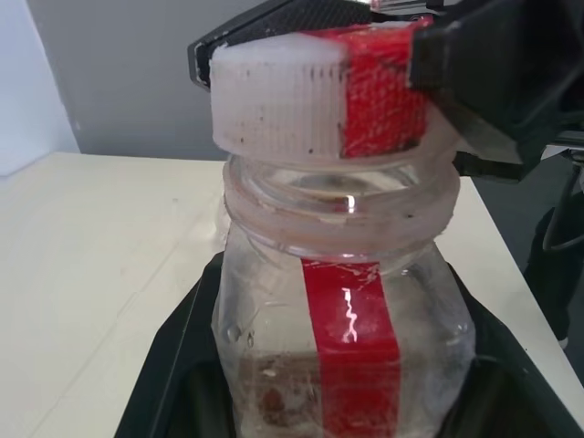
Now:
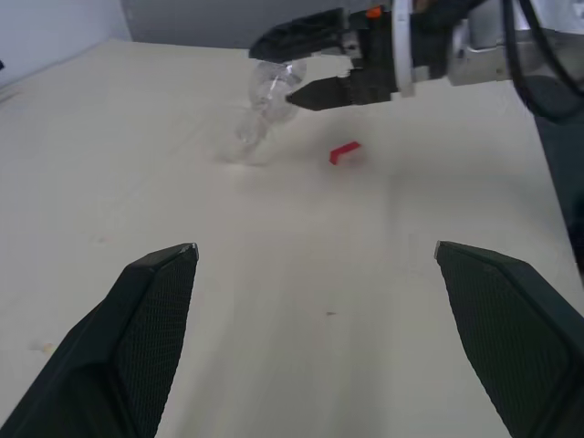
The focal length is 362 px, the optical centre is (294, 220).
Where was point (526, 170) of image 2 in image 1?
[505, 290]
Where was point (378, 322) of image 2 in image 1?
out of view
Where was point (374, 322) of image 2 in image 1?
out of view
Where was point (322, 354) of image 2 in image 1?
out of view
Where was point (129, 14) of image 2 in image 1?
[75, 124]
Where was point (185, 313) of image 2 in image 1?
on the gripper
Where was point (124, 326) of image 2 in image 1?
on the gripper
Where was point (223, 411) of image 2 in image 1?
out of view
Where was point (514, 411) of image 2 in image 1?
on the gripper
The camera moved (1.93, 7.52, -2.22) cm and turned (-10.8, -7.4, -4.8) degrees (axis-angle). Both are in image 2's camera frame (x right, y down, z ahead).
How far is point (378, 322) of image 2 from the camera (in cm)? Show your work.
Match in image 1: out of view, so can't triangulate
Depth by eye ~ 23.8 cm
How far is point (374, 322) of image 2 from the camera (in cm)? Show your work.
Match in image 1: out of view, so can't triangulate
Depth by eye ~ 23.8 cm
